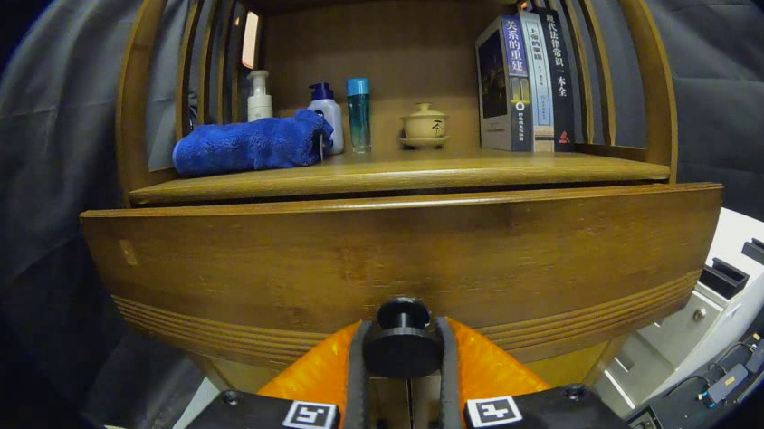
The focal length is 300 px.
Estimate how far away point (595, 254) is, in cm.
14.1
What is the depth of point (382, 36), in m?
0.450
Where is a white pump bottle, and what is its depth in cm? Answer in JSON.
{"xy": [259, 96], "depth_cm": 40.2}
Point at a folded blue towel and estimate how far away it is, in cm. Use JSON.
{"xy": [253, 144], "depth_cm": 24.3}
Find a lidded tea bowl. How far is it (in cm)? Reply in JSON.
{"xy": [424, 124], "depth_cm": 42.3}
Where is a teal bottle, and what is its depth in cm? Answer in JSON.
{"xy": [358, 114], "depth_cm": 42.9}
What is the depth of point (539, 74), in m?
0.325
